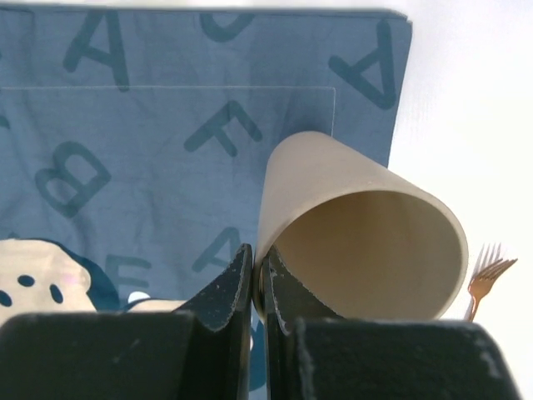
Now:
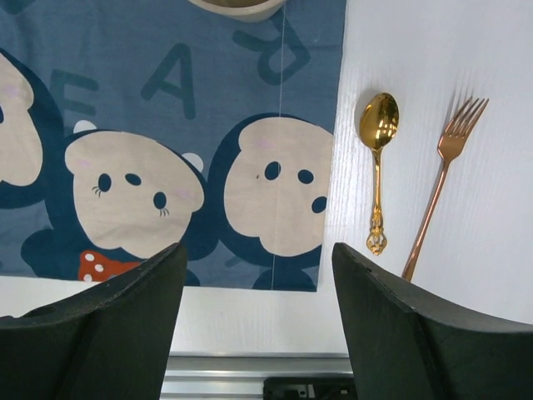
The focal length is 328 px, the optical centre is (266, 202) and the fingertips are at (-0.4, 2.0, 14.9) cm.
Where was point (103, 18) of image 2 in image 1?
[155, 211]
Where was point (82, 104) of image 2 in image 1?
[135, 279]
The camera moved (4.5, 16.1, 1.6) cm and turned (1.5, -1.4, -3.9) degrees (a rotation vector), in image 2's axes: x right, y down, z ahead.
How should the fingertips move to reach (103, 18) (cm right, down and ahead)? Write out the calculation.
Match in image 1: (155, 211)
Lens distortion: small
Corrected for the turn = (155, 211) rotated by (-1.5, 1.4, 3.9) degrees = (163, 212)
Shift in y = 212 − 18 = 194 px
Pixels from centre = 212 − 202 = 10 px
Depth = (focal length × move down − pixels from centre × move ahead) ÷ shift = (328 × 16.1 − 10 × 1.6) ÷ 194 = (5280.8 − 16) ÷ 194 = 5264.8 ÷ 194 = 27.1 cm
Right of the camera ≈ -13.7 cm
Down from the camera ≈ -15.5 cm
From the fingertips = (right, down, depth) − fingertips = (-13.7, -15.5, 27.1) − (-0.4, 2.0, 14.9) = (-13.3, -17.5, 12.2) cm
Between the fingers? no
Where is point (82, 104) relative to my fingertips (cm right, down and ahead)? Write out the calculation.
Match in image 1: (135, 279)
Lens distortion: small
Corrected for the turn = (135, 279) rotated by (-1.5, 1.4, 3.9) degrees = (138, 279)
Shift in y = 279 − 104 = 175 px
Pixels from centre = 279 − 202 = 77 px
Depth = (focal length × move down − pixels from centre × move ahead) ÷ shift = (328 × 16.1 − 77 × 1.6) ÷ 175 = (5280.8 − 123.2) ÷ 175 = 5157.6 ÷ 175 = 29.5 cm
Right of the camera ≈ -16.8 cm
Down from the camera ≈ -9.0 cm
From the fingertips = (right, down, depth) − fingertips = (-16.8, -9.0, 29.5) − (-0.4, 2.0, 14.9) = (-16.4, -11.0, 14.6) cm
Between the fingers? no
